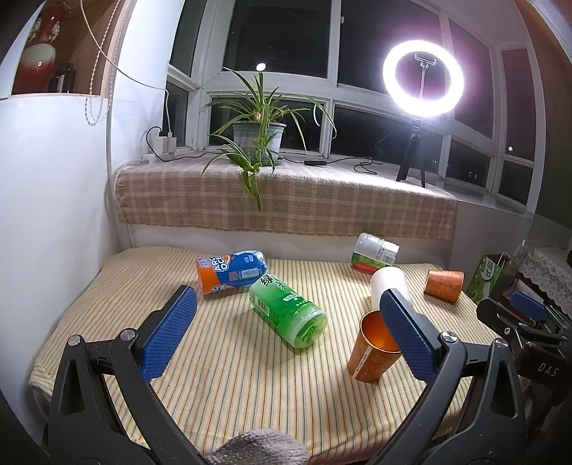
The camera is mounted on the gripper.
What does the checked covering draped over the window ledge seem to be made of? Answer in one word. Fabric
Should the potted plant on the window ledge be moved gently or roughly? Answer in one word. Gently
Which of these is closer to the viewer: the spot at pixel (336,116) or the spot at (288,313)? the spot at (288,313)
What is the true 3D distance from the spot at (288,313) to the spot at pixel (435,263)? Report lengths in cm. 52.5 centimeters
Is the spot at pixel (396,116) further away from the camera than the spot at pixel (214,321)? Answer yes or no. yes
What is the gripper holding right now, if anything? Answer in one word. Nothing
